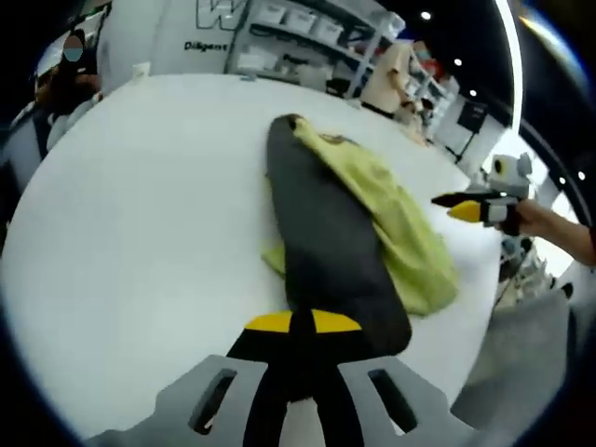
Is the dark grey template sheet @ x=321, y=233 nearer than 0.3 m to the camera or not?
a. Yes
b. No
a. Yes
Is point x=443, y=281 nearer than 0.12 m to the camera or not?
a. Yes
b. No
b. No
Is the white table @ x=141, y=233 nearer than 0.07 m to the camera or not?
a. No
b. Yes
a. No
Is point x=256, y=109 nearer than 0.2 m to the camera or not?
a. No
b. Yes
a. No
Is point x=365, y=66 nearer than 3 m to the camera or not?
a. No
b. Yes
b. Yes
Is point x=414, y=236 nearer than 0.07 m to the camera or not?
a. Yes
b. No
b. No
